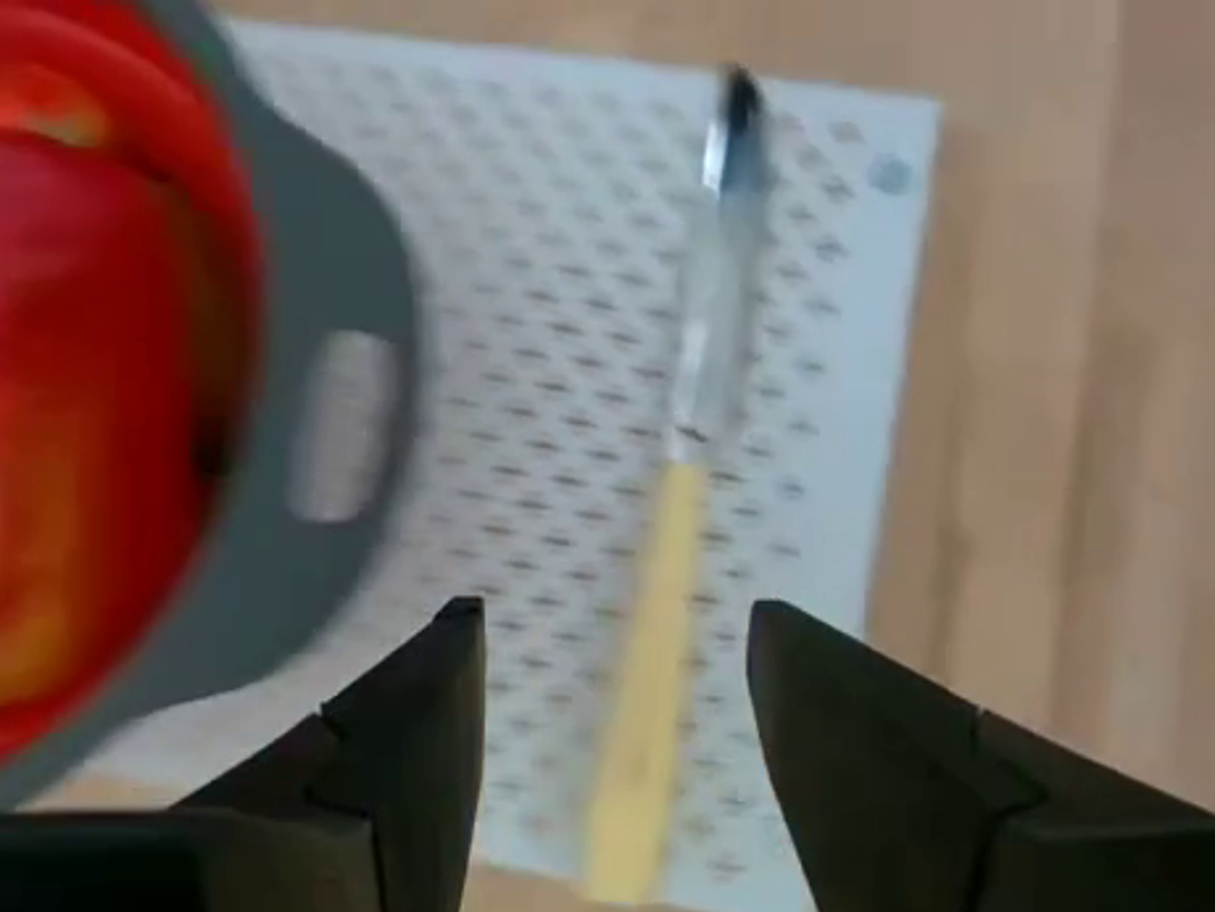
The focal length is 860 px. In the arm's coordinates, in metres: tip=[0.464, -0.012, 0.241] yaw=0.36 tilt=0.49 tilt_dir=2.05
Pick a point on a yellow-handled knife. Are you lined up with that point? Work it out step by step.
Yellow-handled knife: at (673, 586)
Going straight down, the gripper lands at: (604, 616)
Gap right in the image ≈ 0.018 m
Gap up in the image ≈ 0.007 m
Image right, in the arm's axes = (cos(yaw), sin(yaw)) = (cos(0.36), sin(0.36)) = (0.936, 0.352)
Image up, in the arm's axes = (-sin(yaw), cos(yaw)) = (-0.352, 0.936)
Move = gap right · image right + gap up · image up = 0.018 · (0.936, 0.352) + 0.007 · (-0.352, 0.936) = (0.014, 0.013) m
New position = tip + move = (0.464, -0.012) + (0.014, 0.013) = (0.478, 0.001) m
Distance to move = √(0.014² + 0.013²) = 0.019 m
Lined up (within 0.02 m)? 0.019 < 0.02, so yes
